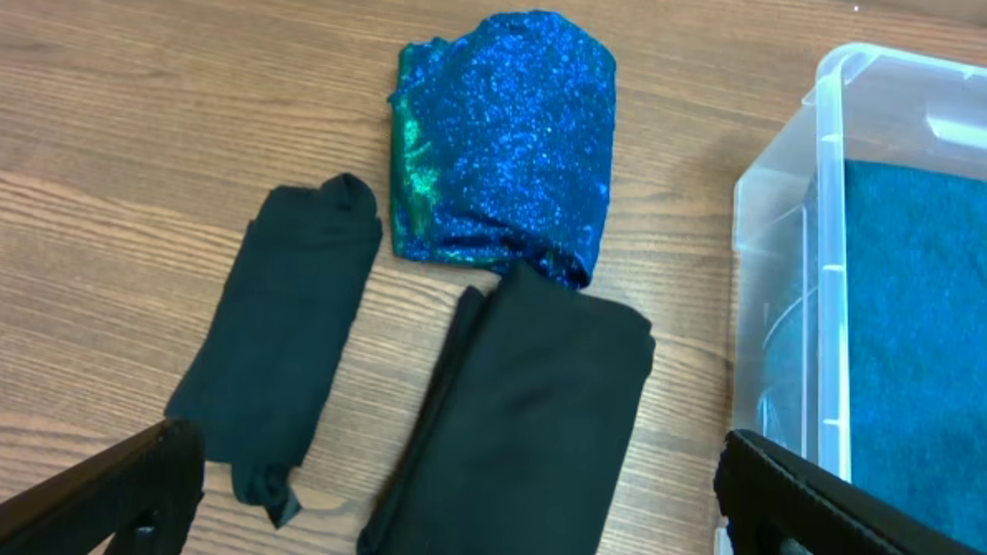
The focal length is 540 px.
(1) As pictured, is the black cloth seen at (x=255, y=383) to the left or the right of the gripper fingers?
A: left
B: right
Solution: A
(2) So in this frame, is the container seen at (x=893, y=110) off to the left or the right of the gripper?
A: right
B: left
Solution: A
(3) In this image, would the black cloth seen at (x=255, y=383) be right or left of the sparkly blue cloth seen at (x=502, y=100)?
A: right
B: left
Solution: B
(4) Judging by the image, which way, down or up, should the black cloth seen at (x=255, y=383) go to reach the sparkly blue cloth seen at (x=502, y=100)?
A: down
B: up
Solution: B
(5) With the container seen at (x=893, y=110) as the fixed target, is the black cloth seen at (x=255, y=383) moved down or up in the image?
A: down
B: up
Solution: B
